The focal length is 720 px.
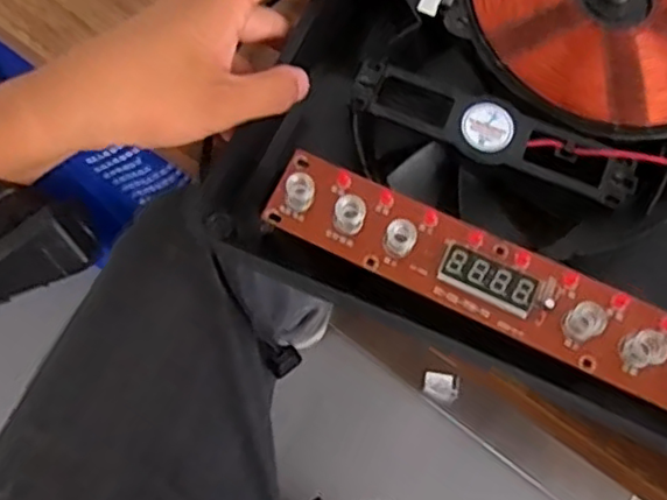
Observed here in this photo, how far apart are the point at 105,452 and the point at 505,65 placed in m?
0.36

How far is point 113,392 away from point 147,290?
0.08 m

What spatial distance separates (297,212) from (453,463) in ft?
2.68

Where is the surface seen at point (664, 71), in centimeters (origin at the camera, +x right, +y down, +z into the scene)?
(16.8, -9.2, 37.0)

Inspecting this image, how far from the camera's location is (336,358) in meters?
1.08

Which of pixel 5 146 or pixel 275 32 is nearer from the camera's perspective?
pixel 5 146

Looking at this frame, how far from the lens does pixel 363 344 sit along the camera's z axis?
1078 mm

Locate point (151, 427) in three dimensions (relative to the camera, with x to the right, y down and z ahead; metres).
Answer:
(-0.128, 0.120, 0.513)

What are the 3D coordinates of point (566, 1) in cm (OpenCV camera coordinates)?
(12.2, -13.1, 37.5)

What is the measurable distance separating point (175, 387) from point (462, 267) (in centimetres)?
27.7

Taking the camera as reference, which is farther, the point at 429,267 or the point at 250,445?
the point at 250,445

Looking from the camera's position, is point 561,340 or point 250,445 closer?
point 561,340

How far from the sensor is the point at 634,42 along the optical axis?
373 millimetres

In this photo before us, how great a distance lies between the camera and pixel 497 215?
366 mm

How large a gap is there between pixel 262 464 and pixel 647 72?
0.38m

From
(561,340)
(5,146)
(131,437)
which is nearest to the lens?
(5,146)

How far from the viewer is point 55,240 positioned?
1.009 feet

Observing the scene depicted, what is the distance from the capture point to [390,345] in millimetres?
1076

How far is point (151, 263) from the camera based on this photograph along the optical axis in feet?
1.84

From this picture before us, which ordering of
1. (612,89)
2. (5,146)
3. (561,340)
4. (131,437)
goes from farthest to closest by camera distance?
(131,437) → (612,89) → (561,340) → (5,146)

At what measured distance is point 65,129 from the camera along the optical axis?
284mm

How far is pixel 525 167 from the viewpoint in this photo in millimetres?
360

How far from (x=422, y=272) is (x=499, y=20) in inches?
5.49
